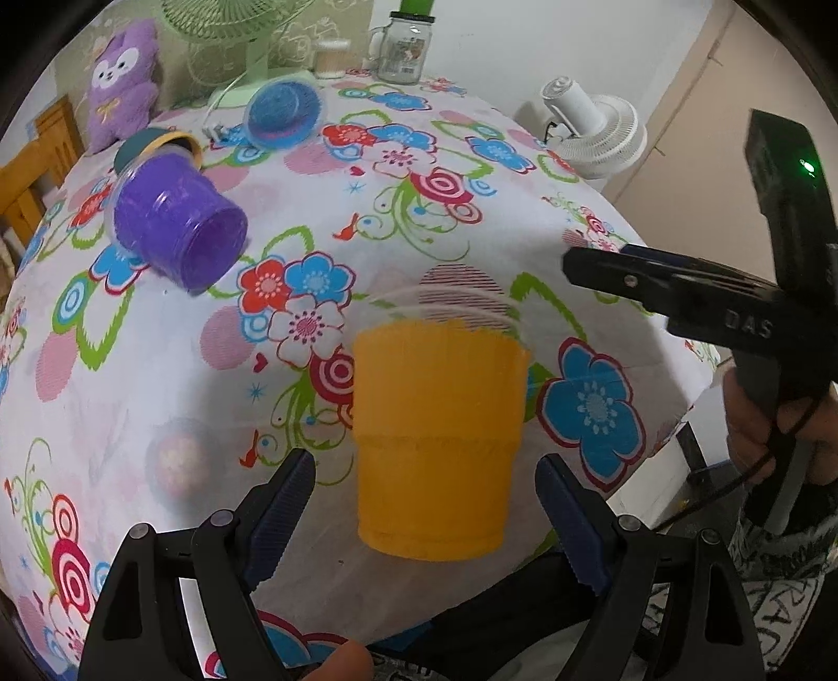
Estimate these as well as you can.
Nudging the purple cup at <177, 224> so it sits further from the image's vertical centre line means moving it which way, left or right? left
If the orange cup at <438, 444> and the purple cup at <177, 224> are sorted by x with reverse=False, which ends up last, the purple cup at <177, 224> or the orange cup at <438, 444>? the orange cup
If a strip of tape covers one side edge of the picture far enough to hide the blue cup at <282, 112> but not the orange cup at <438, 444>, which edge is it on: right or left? left
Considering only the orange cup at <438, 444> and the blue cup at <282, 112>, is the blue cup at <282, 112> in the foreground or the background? the background
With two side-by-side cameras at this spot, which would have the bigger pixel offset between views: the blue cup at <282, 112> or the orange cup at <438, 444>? the orange cup
